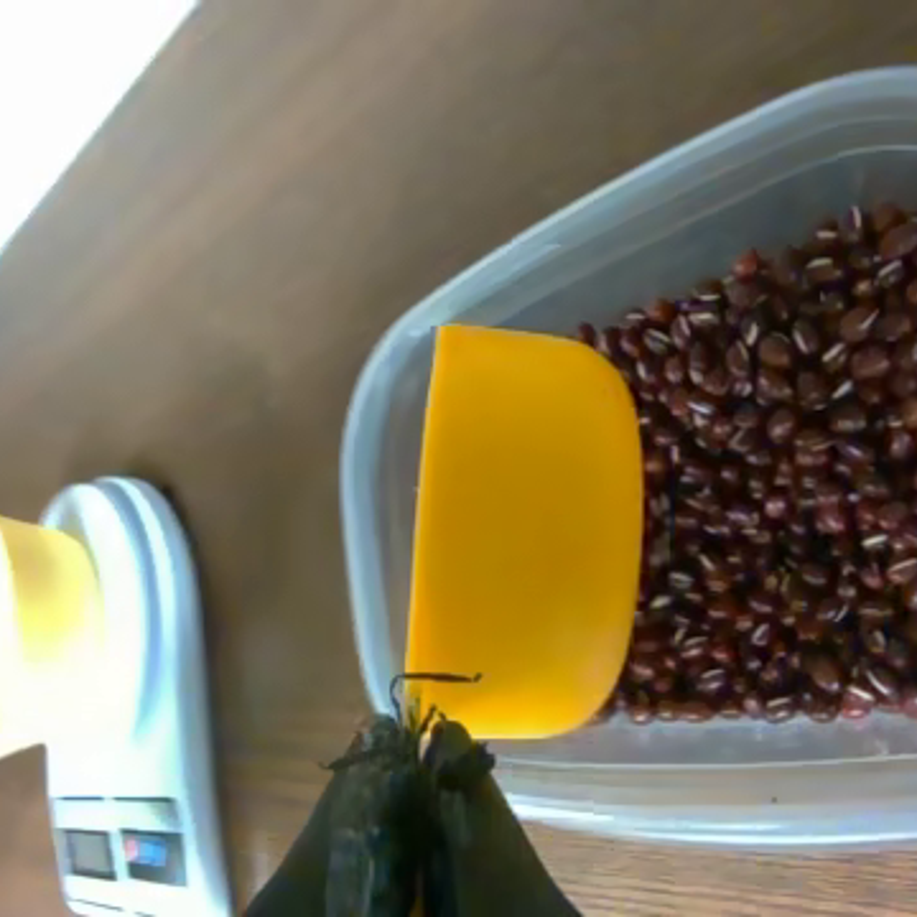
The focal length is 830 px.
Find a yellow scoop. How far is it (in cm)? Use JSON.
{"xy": [523, 589], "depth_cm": 10.8}
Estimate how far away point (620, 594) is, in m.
0.112
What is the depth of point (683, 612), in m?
0.192
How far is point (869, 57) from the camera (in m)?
0.201
